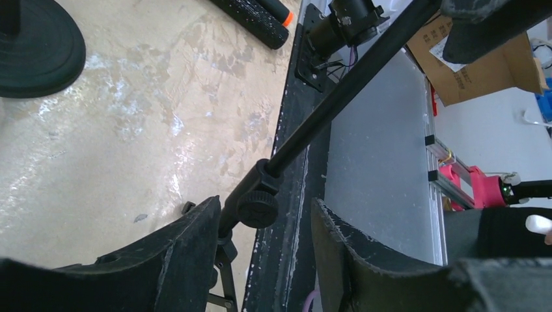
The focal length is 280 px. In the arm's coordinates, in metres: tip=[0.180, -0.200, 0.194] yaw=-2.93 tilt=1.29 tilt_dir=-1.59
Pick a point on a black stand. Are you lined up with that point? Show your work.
Black stand: pixel (43, 48)
Going straight down, the gripper lands at: (265, 204)
Offset right in the picture ≈ -0.128 m
Offset up in the picture ≈ 0.148 m
Picture right, in the arm's axes = (cos(yaw), sin(yaw)) = (cos(-2.93), sin(-2.93)) = (-0.978, -0.210)
Picture up, in the arm's axes = (-sin(yaw), cos(yaw)) = (0.210, -0.978)
Move = offset right * picture right + offset up * picture up = -0.128 * (-0.978, -0.210) + 0.148 * (0.210, -0.978) = (0.156, -0.118) m
New position = tip + move = (0.180, -0.200) + (0.156, -0.118) = (0.336, -0.318) m
Distance to move = sqrt(0.156^2 + (-0.118)^2) = 0.196 m
Lined up (within 0.02 m)? 0.196 >= 0.02, so no
